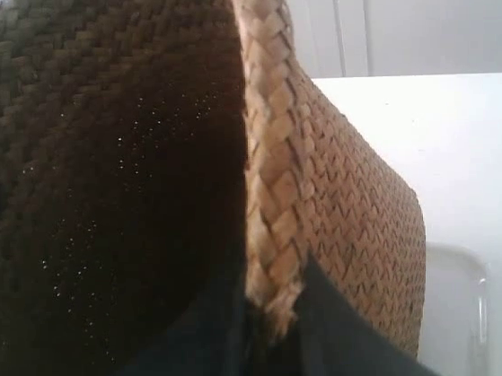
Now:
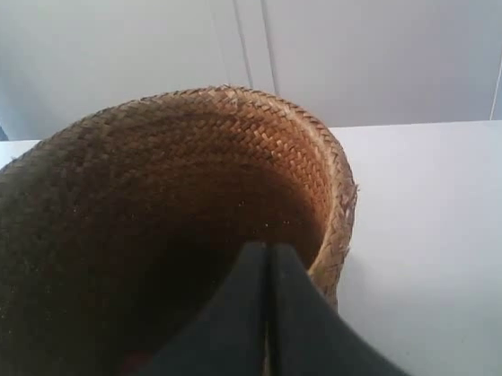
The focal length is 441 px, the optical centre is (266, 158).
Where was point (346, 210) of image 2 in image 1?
moved
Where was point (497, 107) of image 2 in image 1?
out of view
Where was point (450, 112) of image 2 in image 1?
out of view
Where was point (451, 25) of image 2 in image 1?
out of view
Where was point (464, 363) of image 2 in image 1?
out of view
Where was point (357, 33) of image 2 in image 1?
out of view
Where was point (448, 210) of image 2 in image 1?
out of view
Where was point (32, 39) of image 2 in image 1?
out of view
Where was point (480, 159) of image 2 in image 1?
out of view
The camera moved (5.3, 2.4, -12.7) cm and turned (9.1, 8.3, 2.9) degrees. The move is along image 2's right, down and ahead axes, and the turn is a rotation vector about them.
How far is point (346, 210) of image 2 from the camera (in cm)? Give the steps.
In image 1: it moved, so can't triangulate
Estimated depth ≈ 22.6 cm
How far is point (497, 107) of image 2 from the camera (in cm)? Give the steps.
In image 1: out of view, so can't triangulate
Estimated depth ≈ 114.9 cm
